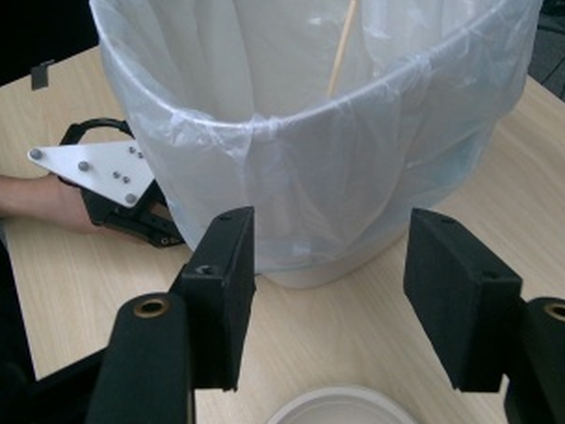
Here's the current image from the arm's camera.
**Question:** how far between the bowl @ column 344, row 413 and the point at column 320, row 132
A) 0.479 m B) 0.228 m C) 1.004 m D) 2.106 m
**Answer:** B

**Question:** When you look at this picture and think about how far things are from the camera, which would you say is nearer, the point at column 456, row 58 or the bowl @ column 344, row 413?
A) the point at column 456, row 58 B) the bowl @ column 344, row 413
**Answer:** A

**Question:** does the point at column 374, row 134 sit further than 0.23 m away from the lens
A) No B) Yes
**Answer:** A

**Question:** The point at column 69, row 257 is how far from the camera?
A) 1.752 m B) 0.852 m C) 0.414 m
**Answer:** C

